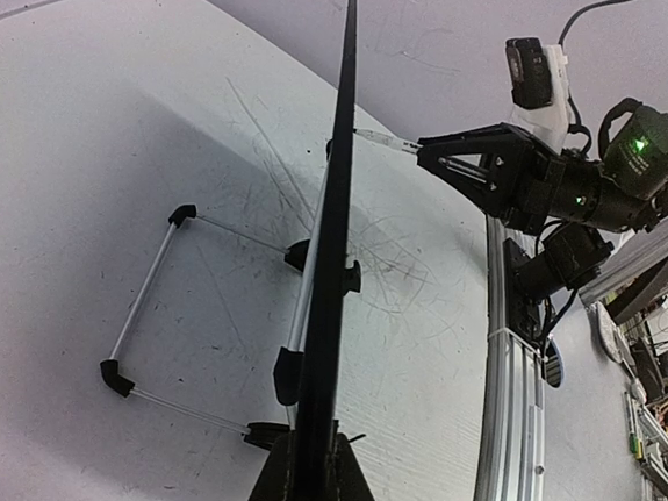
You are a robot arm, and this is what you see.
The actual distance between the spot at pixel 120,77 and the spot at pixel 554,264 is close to 0.579 metres.
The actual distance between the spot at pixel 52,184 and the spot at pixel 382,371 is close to 0.313 metres.
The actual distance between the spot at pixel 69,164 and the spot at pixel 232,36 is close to 0.364 metres.
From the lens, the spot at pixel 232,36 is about 0.518 metres away.
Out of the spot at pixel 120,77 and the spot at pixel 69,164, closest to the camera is the spot at pixel 69,164.
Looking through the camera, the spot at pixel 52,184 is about 0.245 metres away.
